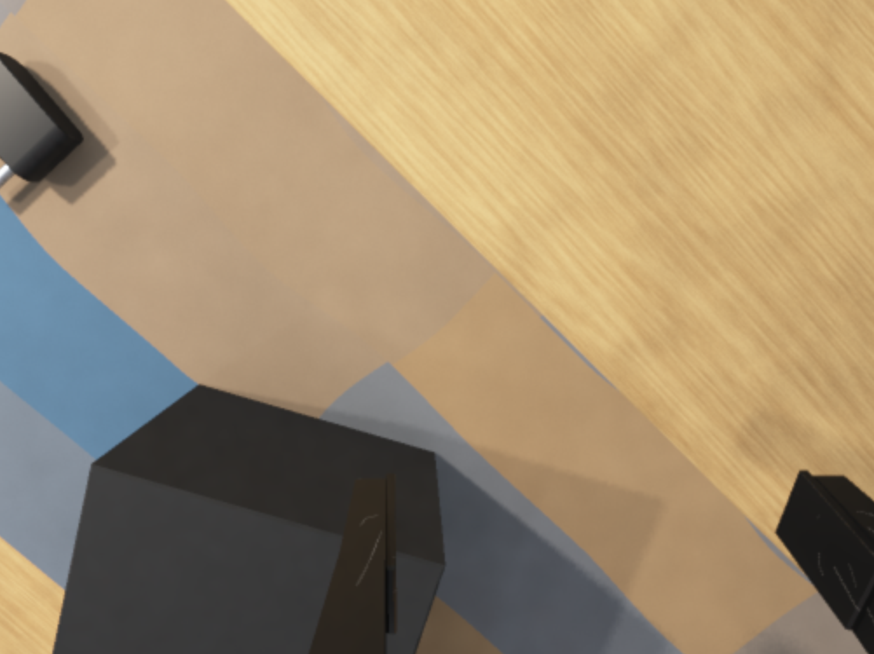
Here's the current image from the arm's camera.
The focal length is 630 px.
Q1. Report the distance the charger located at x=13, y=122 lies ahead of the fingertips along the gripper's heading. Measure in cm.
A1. 12.9 cm.

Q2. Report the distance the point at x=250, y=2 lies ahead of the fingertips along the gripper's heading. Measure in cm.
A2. 15.4 cm.

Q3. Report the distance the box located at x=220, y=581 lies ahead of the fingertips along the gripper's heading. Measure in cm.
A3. 2.4 cm.

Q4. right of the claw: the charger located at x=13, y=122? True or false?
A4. False.

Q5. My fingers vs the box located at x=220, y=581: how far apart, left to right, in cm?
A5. Left 8.1 cm.

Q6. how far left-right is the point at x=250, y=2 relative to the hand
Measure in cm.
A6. Left 8.4 cm.

